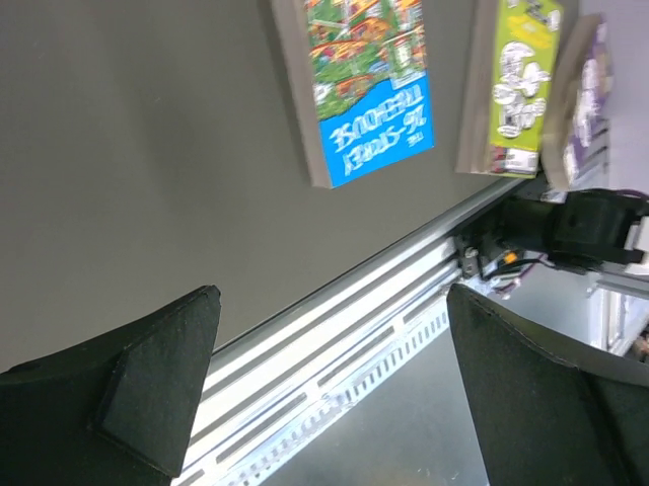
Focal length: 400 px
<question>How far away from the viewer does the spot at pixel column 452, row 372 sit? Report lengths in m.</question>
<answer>0.504 m.</answer>
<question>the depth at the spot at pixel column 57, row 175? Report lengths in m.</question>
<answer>0.223 m.</answer>
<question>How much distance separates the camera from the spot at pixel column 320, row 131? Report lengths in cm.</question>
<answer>29.3 cm.</answer>
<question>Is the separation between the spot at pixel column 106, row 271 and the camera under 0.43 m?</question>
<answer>Yes.</answer>
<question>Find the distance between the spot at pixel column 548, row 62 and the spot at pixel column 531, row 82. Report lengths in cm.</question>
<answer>3.9 cm.</answer>
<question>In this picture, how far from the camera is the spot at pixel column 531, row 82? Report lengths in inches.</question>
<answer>17.3 in.</answer>
